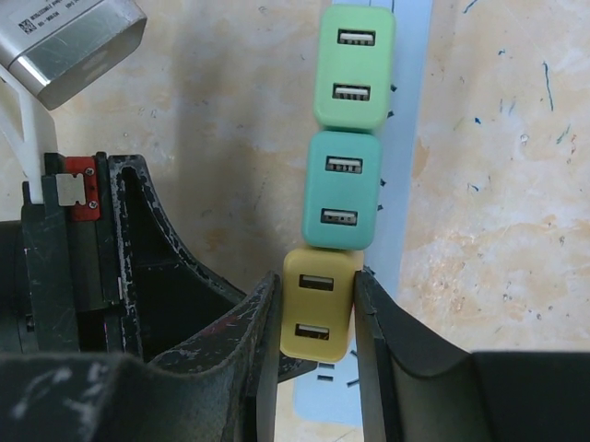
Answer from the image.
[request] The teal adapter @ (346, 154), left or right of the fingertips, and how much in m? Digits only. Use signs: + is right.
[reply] +0.008
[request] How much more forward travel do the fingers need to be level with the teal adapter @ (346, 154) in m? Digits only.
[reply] 0.024
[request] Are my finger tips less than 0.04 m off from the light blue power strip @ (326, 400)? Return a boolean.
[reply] false
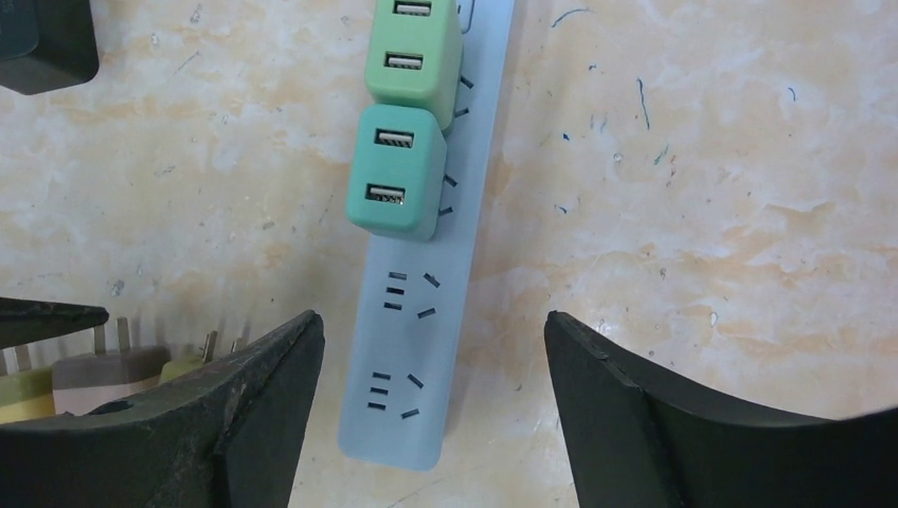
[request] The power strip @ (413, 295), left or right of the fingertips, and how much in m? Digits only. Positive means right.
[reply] -0.011
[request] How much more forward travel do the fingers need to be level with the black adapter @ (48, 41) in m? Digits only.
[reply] 0.131
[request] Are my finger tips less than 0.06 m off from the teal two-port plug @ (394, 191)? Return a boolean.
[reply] true
